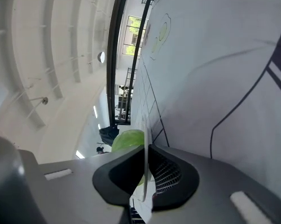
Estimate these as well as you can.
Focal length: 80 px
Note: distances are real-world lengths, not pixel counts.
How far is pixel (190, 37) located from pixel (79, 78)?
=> They're about 505.0 cm apart.
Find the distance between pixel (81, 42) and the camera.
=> Its depth is about 276.2 cm.
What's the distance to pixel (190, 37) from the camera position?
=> Roughly 6.8 cm.
